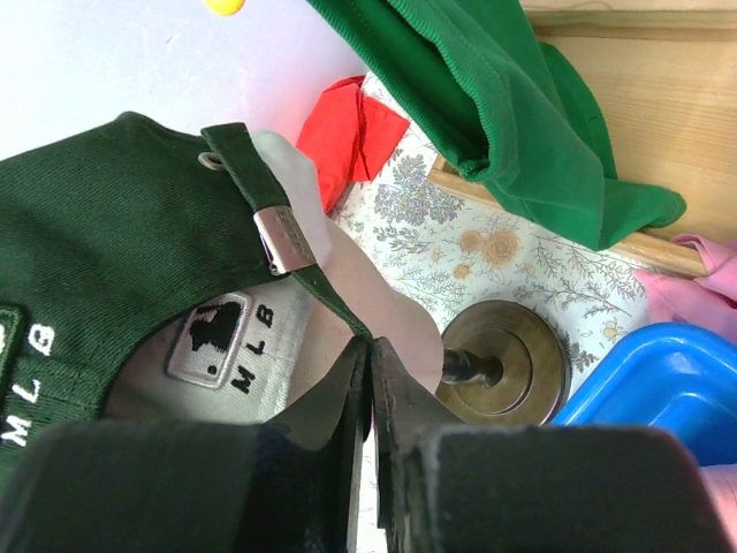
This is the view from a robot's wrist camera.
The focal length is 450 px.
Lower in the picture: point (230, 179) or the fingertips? The fingertips.
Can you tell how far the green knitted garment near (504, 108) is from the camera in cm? 20.1 centimetres.
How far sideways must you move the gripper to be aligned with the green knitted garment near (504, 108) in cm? Right: 6.0 centimetres.
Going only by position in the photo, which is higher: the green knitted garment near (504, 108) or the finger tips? The green knitted garment near (504, 108).
